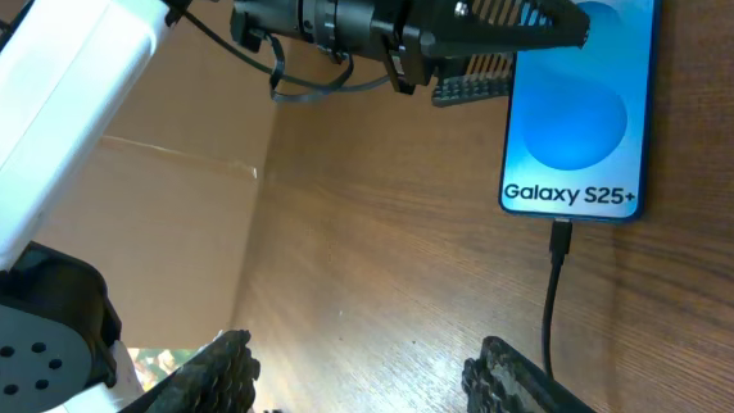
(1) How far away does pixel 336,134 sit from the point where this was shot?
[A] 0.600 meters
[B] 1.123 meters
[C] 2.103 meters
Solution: [A]
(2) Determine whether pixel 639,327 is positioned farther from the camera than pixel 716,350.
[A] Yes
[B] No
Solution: [A]
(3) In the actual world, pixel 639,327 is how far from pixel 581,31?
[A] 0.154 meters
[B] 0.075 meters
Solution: [A]
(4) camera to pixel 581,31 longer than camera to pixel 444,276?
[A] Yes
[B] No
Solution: [B]
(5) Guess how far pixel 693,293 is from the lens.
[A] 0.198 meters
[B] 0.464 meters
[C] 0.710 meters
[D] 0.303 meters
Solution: [A]
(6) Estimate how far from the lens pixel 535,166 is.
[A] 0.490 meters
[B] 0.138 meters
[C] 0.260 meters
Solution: [C]
